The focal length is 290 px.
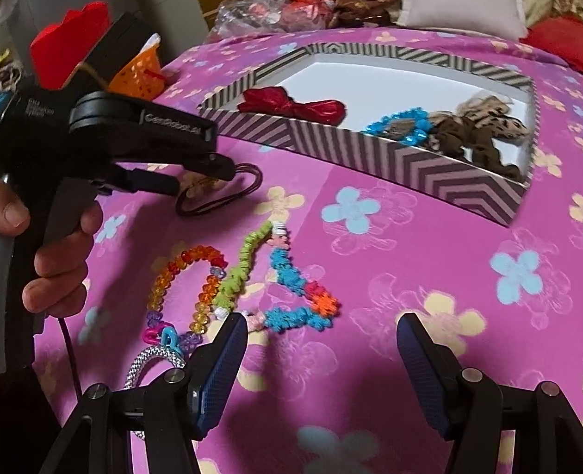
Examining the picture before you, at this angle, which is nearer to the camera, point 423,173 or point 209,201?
point 423,173

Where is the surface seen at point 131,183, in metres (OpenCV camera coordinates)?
(-0.134, -0.045, 0.209)

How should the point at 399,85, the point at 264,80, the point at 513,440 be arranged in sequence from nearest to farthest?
the point at 513,440 → the point at 399,85 → the point at 264,80

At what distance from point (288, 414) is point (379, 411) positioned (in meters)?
0.043

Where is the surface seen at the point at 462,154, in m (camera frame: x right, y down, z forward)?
(0.120, -0.060, 0.171)

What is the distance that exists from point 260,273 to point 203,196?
0.350 feet

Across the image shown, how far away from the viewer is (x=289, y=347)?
0.140m

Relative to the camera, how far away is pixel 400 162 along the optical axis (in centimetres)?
17.2

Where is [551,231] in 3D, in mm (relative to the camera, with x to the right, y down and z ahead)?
(174, -6, 133)

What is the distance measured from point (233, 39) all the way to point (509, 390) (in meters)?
0.977

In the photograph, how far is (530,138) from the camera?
0.155 m

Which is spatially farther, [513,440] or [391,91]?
[391,91]

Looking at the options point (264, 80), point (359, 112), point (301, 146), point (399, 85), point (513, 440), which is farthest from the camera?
point (264, 80)

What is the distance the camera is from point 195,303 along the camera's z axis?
6.36 inches

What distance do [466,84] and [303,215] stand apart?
27.8 cm

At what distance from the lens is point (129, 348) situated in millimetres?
163

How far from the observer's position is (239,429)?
0.118m

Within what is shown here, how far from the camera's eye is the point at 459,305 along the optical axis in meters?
0.128

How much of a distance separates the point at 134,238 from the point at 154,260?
4.7 cm

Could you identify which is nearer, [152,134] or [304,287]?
[152,134]

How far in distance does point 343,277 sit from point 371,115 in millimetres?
182

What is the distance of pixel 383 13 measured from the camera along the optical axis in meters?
0.655

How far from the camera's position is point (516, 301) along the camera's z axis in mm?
117
